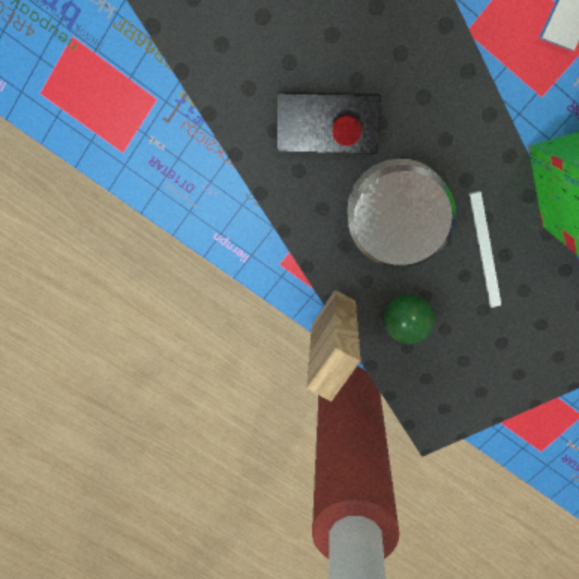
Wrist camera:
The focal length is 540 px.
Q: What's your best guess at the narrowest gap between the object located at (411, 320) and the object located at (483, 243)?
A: approximately 2.1 inches
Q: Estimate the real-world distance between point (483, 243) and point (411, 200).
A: approximately 3.4 inches
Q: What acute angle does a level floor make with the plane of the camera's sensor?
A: approximately 25 degrees
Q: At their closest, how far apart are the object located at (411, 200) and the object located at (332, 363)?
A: approximately 2.0 inches
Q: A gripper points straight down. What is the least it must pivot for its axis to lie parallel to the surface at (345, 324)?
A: approximately 0 degrees
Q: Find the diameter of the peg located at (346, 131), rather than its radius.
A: approximately 0.9 inches
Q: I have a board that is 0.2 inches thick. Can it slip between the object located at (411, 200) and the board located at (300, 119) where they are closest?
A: yep
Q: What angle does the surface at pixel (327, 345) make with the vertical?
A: approximately 1 degree
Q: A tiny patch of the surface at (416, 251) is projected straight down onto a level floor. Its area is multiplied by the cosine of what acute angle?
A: approximately 1 degree
